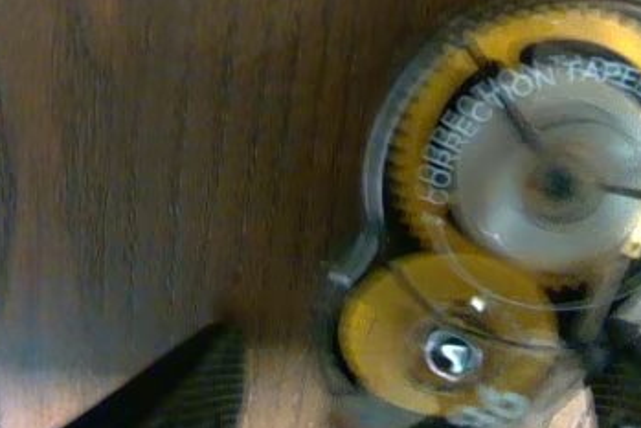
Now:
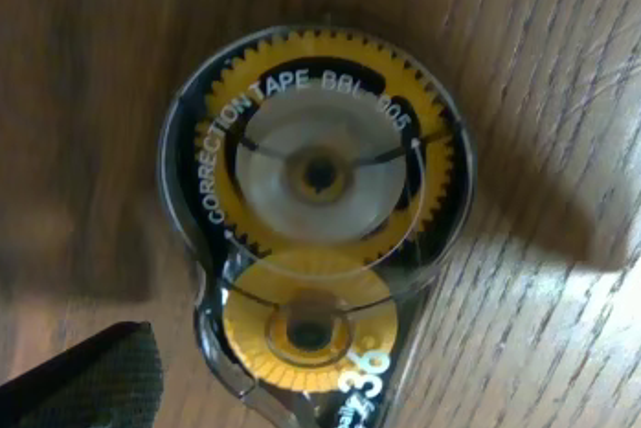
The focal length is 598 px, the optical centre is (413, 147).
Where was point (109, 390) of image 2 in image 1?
on the gripper
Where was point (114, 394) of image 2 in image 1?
on the gripper
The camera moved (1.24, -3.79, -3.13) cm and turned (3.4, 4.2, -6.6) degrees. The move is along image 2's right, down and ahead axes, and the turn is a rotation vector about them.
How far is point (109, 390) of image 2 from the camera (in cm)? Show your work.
In image 1: it moves with the camera, so can't triangulate
Depth by eye: about 8.2 cm
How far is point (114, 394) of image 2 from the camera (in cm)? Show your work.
In image 1: it moves with the camera, so can't triangulate
Depth by eye: about 8.4 cm
